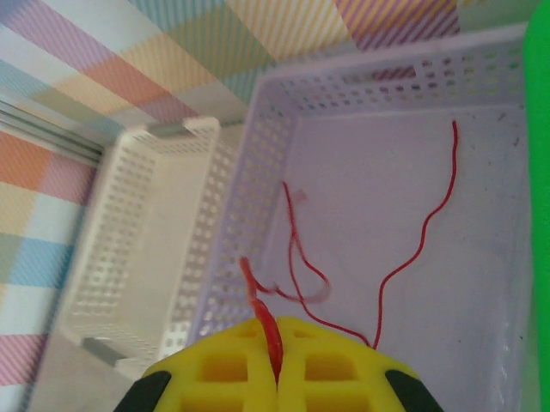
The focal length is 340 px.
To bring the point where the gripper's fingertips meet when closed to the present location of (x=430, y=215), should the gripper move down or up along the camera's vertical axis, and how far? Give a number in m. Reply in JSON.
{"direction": "up", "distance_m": 0.028}

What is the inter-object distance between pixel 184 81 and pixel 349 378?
434 millimetres

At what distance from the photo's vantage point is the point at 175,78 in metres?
0.43

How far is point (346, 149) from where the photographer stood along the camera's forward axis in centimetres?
37.2

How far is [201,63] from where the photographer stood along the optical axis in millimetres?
391

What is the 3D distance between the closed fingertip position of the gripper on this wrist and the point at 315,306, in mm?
260

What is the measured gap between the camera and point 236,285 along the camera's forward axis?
1.167 ft

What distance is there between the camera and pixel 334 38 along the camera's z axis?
32.2cm

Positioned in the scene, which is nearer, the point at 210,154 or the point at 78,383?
the point at 210,154

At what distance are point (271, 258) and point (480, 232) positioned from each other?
0.678ft

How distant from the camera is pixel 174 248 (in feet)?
1.58

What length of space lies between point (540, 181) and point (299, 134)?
26.2cm

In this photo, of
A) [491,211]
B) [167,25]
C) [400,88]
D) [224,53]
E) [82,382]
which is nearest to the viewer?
[491,211]

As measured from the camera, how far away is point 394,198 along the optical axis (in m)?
0.33

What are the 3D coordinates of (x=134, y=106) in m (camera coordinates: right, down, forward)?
(-0.212, -0.156, 0.521)

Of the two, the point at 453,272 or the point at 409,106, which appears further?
the point at 409,106

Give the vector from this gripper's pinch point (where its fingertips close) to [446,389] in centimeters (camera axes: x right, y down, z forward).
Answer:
(13.6, 10.8, 16.9)

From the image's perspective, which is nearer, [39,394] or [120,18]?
[120,18]

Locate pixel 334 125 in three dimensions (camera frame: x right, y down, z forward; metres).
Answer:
(0.074, -0.094, 0.390)

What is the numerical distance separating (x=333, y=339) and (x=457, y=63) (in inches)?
11.00

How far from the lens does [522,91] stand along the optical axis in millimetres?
277

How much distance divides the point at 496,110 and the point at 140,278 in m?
0.49

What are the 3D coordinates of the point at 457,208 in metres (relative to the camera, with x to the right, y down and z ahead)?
(0.164, 0.001, 0.294)

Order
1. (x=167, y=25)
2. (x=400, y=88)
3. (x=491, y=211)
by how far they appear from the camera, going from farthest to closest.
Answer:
(x=167, y=25) > (x=400, y=88) > (x=491, y=211)

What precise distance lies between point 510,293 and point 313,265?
0.17 meters

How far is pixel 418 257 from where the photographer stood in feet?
0.98

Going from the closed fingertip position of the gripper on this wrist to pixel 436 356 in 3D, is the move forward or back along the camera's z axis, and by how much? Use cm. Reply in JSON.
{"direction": "forward", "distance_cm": 17.9}
